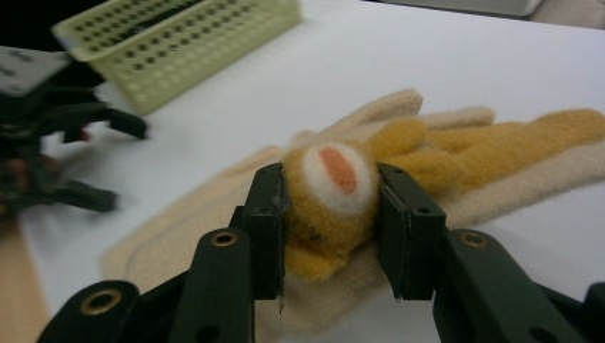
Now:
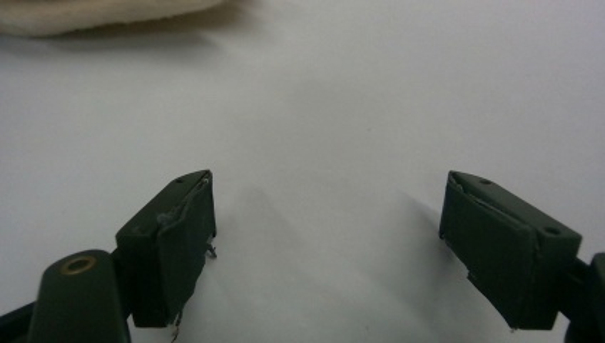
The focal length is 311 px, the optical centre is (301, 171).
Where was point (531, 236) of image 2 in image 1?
on the gripper
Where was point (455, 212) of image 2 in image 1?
on the gripper
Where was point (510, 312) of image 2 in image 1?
on the gripper
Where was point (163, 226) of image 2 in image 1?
on the gripper
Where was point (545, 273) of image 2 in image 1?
on the gripper
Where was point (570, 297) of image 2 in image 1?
on the gripper
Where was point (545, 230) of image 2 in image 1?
on the gripper
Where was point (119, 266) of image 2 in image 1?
on the gripper
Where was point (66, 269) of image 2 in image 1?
on the gripper
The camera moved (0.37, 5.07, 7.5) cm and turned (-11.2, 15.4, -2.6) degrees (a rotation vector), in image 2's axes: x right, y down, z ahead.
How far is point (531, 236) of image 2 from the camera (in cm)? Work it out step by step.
Same point in image 1: it moves with the camera, so can't triangulate
Depth ≈ 6.2 cm
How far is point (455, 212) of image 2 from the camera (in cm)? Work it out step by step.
Same point in image 1: it moves with the camera, so can't triangulate
Depth ≈ 8.8 cm
